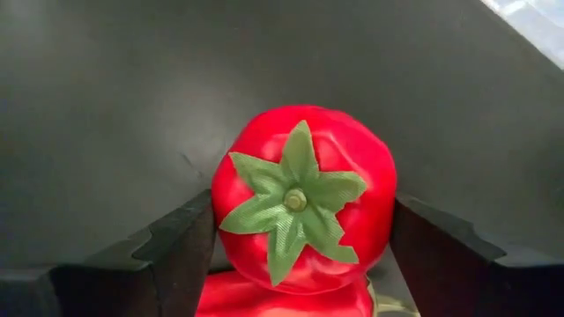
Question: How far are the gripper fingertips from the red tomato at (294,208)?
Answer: 2.2 centimeters.

